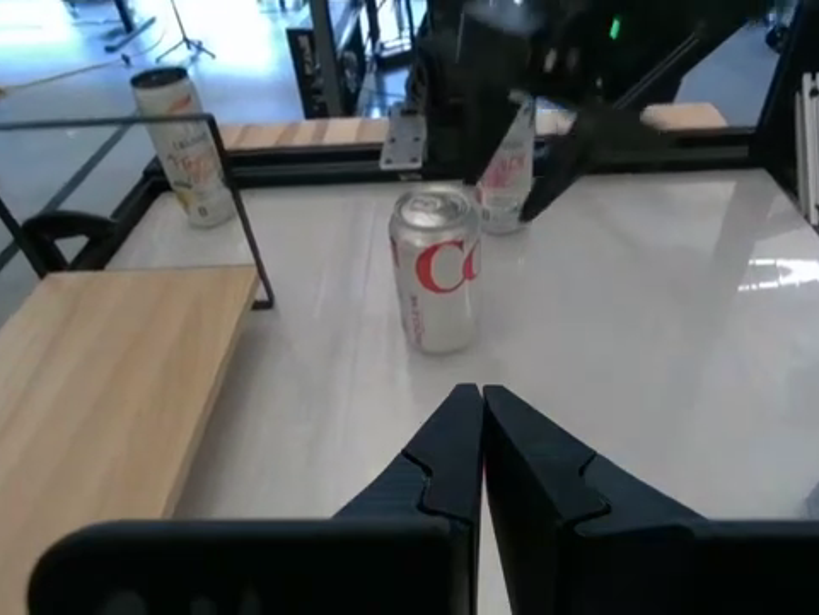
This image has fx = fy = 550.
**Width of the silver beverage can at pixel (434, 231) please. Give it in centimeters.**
6.0 cm or so.

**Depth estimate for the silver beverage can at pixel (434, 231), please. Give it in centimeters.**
Its depth is about 36.2 cm.

